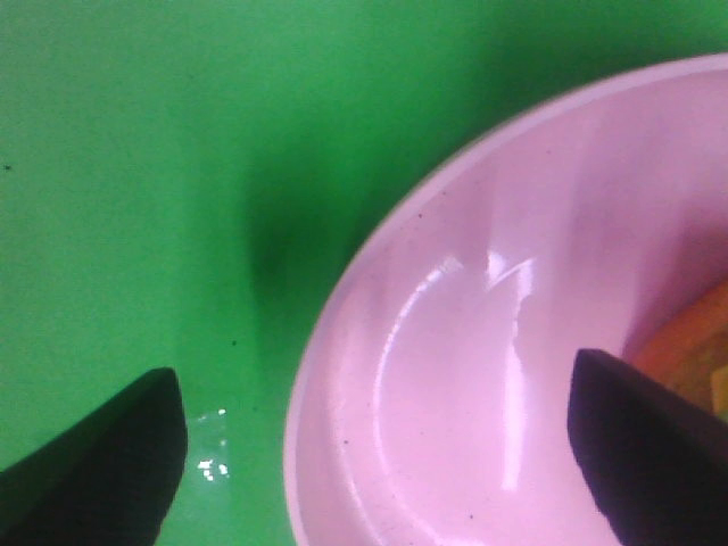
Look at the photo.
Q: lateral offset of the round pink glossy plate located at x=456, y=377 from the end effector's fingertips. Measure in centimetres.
It comes to 2.6 centimetres right.

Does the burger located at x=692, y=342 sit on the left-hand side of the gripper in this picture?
no

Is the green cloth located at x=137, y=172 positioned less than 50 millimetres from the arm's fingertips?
no

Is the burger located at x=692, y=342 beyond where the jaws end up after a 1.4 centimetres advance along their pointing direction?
yes

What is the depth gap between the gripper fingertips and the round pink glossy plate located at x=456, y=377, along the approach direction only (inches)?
The round pink glossy plate located at x=456, y=377: 1.1 inches.

